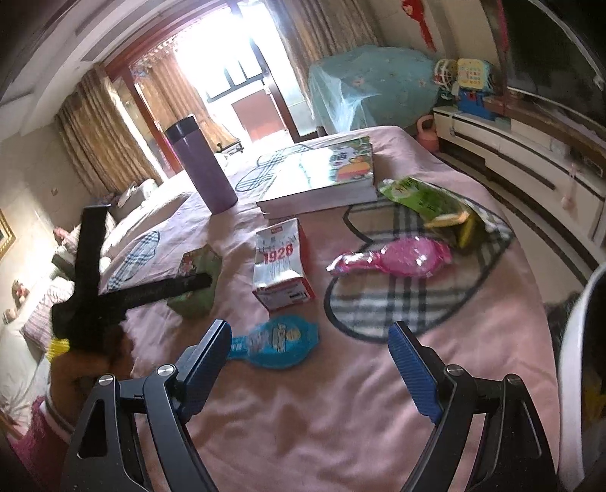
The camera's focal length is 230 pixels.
Input: Report the depth difference of pixel x=286, y=111 with respect to pixel x=437, y=300.
Output: approx. 190.6 cm
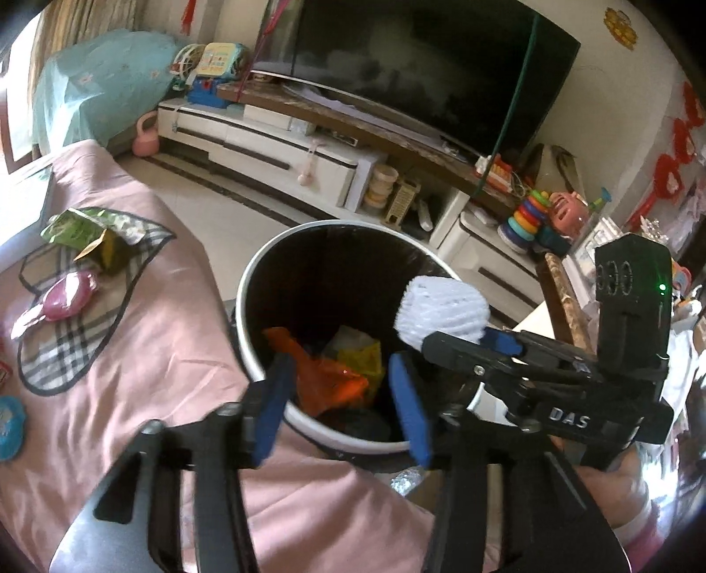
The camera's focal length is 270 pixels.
Input: Report the depth difference of pixel x=448, y=86 with respect to pixel x=349, y=483.
Output: approx. 60.4 cm
